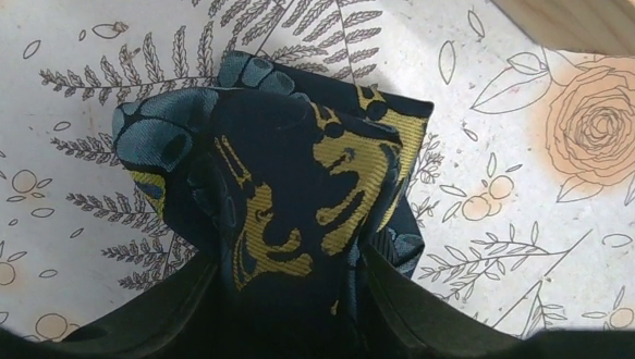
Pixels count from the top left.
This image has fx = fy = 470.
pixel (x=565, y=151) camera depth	0.155 metres
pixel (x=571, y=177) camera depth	0.158 metres
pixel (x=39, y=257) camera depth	0.148 metres
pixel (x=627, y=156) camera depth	0.157 metres
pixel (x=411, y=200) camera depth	0.154 metres
